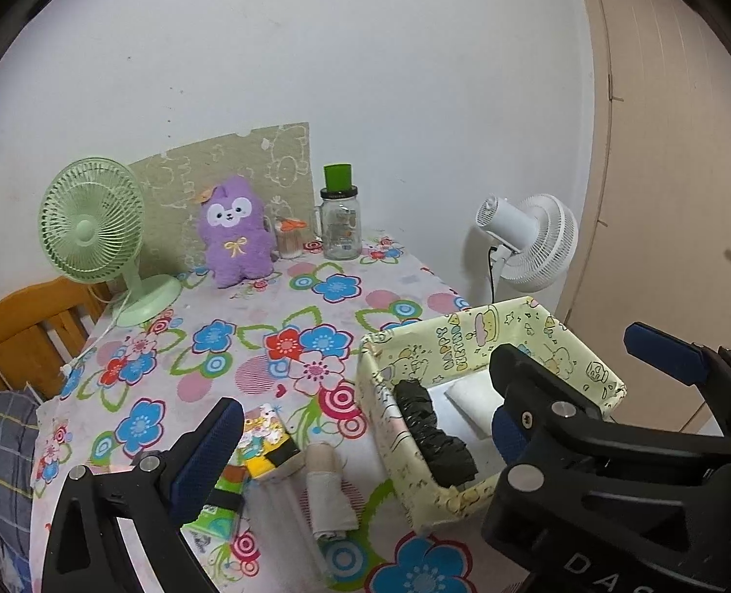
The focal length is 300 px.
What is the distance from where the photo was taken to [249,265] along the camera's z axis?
1.748ft

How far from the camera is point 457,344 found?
28.1 cm

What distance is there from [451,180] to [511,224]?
0.205 m

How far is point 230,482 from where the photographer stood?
202mm

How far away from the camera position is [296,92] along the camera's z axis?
522mm

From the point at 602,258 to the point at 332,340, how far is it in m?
1.120

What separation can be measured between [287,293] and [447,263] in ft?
1.837

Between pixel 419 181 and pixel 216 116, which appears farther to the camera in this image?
pixel 419 181

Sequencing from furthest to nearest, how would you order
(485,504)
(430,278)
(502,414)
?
(430,278), (485,504), (502,414)

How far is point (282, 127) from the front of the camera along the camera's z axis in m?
0.554

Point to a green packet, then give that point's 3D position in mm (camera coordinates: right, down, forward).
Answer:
(217, 515), at (-121, 175, 172)

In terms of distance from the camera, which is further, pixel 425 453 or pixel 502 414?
pixel 425 453

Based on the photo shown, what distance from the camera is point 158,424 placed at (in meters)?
0.272

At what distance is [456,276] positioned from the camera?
3.068ft

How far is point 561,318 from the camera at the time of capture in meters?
1.187

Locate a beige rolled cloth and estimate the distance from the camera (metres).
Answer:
[327,491], 0.209 metres

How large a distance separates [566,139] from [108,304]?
58.11 inches

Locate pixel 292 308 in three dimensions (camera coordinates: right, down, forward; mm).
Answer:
(-115, 18, 465)

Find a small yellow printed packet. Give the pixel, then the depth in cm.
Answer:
[266,438], 24.5 cm

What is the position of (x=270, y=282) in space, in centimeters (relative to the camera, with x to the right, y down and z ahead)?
(-17.6, -2.7, 53.9)

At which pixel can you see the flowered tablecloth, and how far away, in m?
(285, 335), 0.408 m
